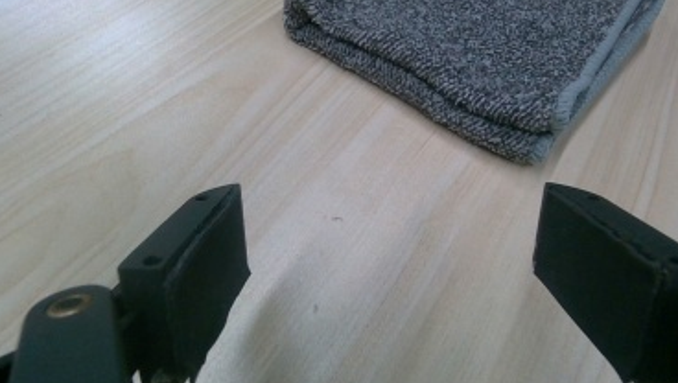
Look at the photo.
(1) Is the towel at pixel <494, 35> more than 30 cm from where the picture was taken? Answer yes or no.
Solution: No
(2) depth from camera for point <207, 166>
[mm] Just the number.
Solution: 151
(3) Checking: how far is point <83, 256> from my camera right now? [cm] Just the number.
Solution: 13.2
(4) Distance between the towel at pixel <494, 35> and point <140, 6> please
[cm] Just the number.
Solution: 16.9
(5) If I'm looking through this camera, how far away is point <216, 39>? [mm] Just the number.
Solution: 187
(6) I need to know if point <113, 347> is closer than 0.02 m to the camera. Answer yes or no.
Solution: No
